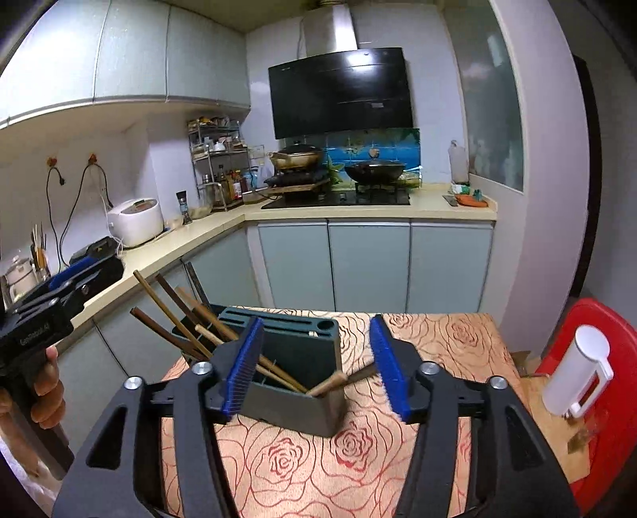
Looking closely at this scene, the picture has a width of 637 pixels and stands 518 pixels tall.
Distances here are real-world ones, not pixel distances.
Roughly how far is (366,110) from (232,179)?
3.027ft

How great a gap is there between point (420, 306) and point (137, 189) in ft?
5.450

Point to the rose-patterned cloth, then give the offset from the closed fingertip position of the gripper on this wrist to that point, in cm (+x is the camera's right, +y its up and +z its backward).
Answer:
[318,458], offset (0.2, -22.2, -11.7)

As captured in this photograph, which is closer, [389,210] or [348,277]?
[389,210]

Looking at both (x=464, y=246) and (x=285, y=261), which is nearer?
(x=464, y=246)

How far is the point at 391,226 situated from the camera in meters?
0.994

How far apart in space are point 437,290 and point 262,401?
1.005 m

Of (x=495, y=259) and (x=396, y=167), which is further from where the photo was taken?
(x=396, y=167)

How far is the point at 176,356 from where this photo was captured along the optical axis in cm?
79.3

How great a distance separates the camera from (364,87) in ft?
3.666

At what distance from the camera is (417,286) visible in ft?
3.512

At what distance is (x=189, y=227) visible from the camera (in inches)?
43.53

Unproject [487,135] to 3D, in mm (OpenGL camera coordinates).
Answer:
(786, 579, -808)

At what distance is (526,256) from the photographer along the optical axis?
1.958 ft

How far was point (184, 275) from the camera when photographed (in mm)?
851

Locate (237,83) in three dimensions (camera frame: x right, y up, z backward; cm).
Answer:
(-53.3, 120.8, -128.0)

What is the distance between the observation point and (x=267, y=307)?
1.425 metres

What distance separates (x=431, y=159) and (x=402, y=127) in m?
0.275

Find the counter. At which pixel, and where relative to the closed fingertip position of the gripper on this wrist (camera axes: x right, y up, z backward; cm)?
(190, 239), offset (-50.2, 12.4, -76.0)
